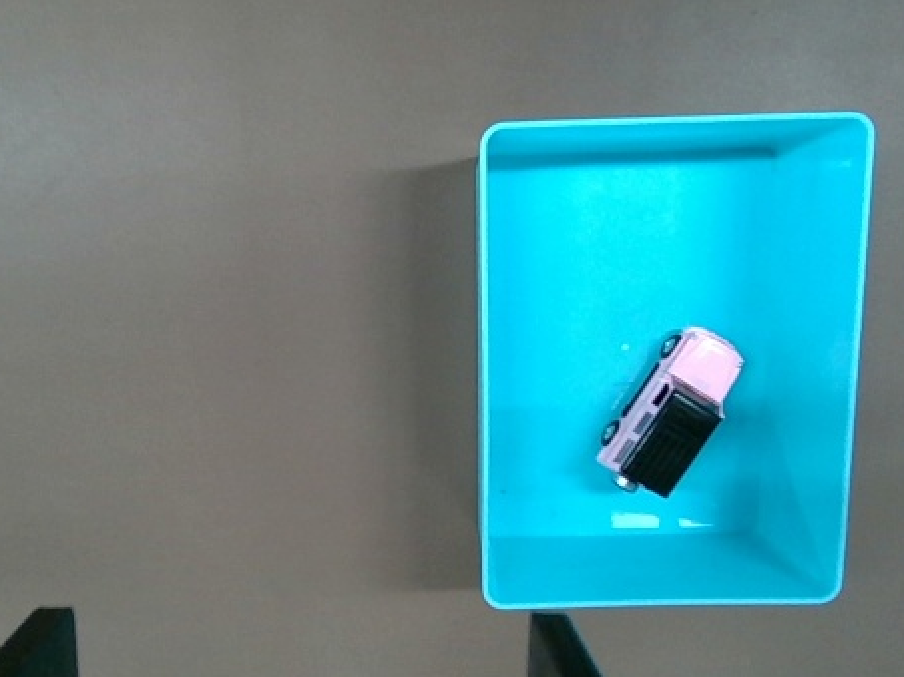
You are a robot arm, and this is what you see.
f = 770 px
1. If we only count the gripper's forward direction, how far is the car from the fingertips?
around 34.2 centimetres
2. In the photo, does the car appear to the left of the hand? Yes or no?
no
